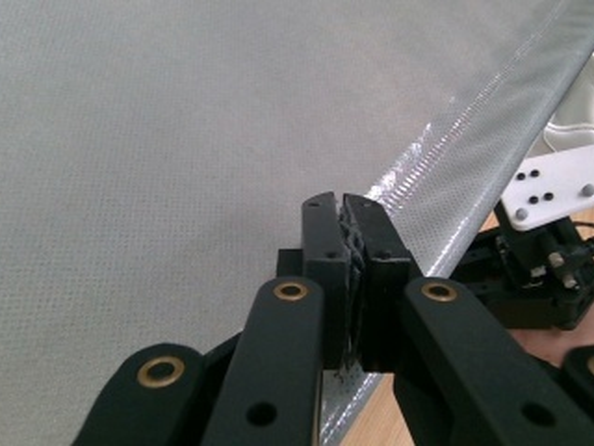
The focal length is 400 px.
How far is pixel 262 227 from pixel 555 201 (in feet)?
0.508

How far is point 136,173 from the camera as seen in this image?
16.8 centimetres

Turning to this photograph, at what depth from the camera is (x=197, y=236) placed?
165 mm

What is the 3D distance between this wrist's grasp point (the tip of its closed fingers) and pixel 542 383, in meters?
0.065

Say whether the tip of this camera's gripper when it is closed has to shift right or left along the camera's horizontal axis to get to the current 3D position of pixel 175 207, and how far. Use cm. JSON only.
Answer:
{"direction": "left", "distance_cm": 6.1}

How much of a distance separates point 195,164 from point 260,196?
3.1cm

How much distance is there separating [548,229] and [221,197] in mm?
176

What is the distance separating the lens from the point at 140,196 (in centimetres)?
16.5

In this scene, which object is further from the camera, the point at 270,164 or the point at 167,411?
the point at 270,164

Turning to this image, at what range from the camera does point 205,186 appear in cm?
17.2

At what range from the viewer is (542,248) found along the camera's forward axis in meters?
0.220

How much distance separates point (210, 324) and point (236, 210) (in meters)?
0.048

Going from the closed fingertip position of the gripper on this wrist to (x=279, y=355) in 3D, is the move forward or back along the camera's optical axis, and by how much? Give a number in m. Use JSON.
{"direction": "back", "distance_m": 0.050}

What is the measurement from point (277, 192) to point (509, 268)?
0.163m

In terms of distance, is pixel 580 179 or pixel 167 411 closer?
pixel 167 411

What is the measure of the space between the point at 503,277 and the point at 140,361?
0.247 m

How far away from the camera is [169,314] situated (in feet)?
0.482

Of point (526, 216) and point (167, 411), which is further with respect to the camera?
point (526, 216)

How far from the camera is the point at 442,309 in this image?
69 mm

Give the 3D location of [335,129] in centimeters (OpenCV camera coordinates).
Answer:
(1.8, -4.5, 19.3)

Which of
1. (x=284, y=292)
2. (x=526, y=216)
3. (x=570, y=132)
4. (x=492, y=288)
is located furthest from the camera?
(x=570, y=132)

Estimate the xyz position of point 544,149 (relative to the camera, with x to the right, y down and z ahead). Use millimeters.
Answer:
(213, -63, 343)

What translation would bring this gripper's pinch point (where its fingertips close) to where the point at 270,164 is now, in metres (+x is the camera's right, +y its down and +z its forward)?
(-0.023, -0.028, 0.070)

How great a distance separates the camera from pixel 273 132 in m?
0.188

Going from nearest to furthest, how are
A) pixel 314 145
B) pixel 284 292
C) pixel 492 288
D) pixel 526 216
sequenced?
pixel 284 292
pixel 314 145
pixel 526 216
pixel 492 288

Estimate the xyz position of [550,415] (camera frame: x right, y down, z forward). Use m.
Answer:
(0.032, 0.024, 0.050)

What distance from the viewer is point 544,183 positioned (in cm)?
21.4
